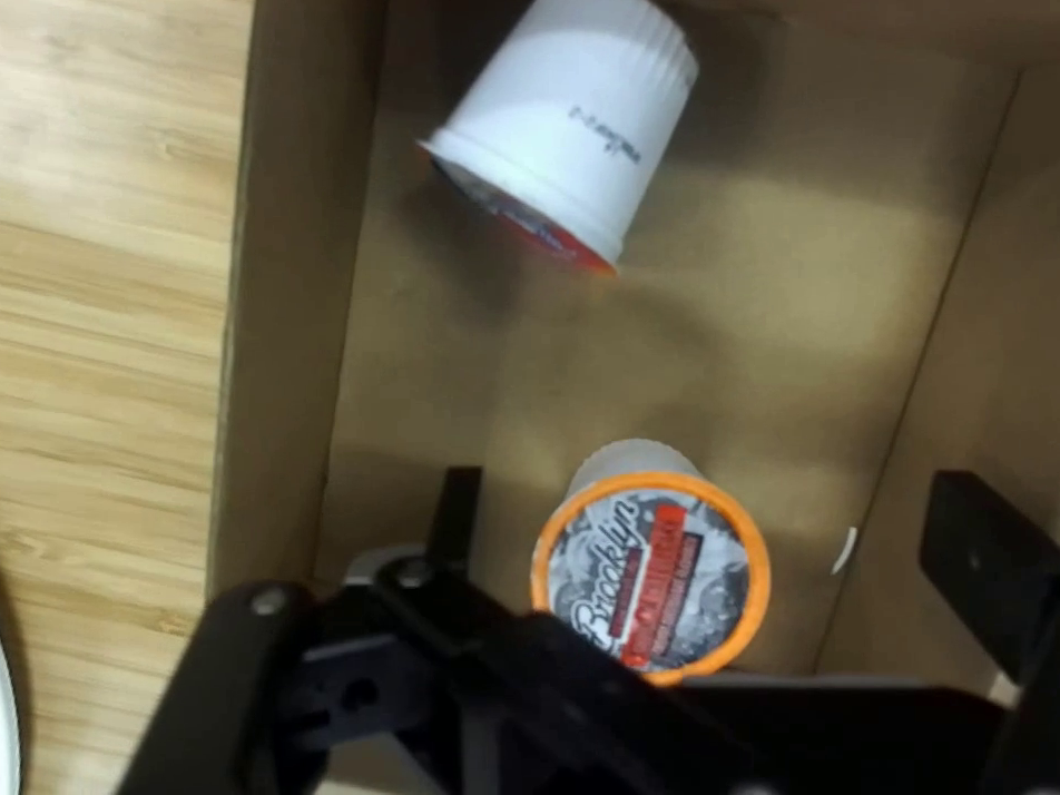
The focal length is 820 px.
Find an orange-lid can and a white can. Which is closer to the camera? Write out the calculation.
Orange-lid can: pixel (649, 553), depth ≈ 17.0 cm
White can: pixel (550, 141), depth ≈ 14.5 cm
Comparison: 14.5 < 17.0
Answer: white can
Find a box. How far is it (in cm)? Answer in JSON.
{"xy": [941, 284], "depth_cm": 19.8}
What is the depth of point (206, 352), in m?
0.210
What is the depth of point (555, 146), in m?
0.145
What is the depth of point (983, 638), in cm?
13.9
